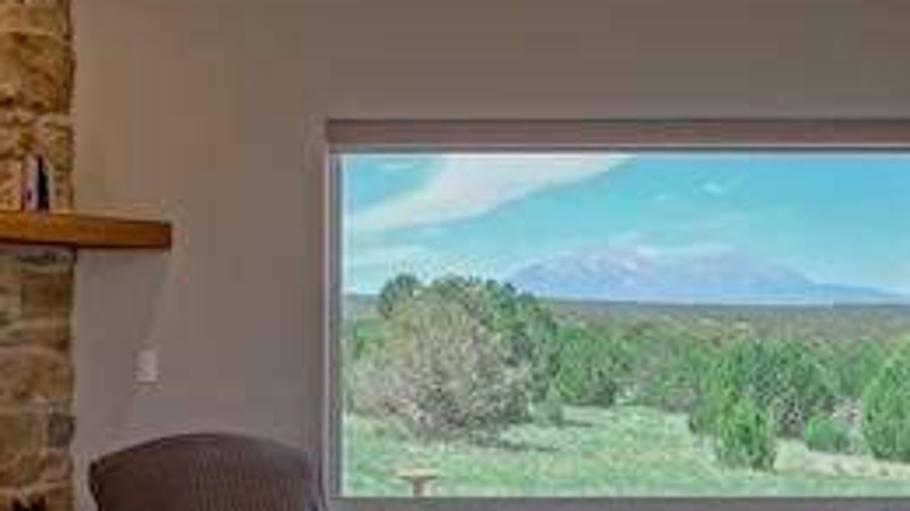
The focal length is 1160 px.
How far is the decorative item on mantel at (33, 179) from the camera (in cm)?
420.7
